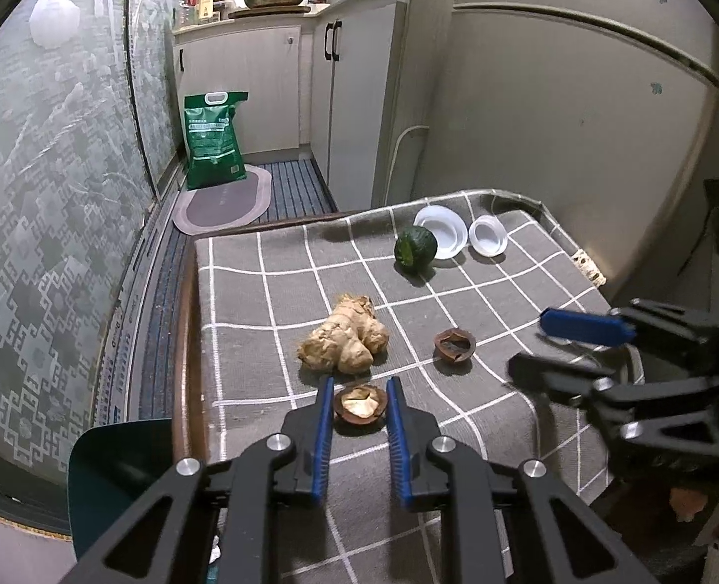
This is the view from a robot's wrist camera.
Operator: For this image, determine the depth of the surface at 221,92. Use a full sentence.
Robot: Looking through the camera, the surface at 221,92 is about 97.6 cm away.
Operator: The surface at 539,192 or the surface at 393,400: which one is nearer the camera? Use a full sentence.
Robot: For the surface at 539,192 versus the surface at 393,400, closer to the camera is the surface at 393,400.
Operator: Depth of the surface at 577,274 from the viewer? Use a full sentence.
Robot: The surface at 577,274 appears at a camera distance of 19.3 cm.
Operator: Between the surface at 539,192 and the surface at 379,247, how far is it? Use a full sentence.
Robot: The distance from the surface at 379,247 to the surface at 539,192 is 20.3 cm.
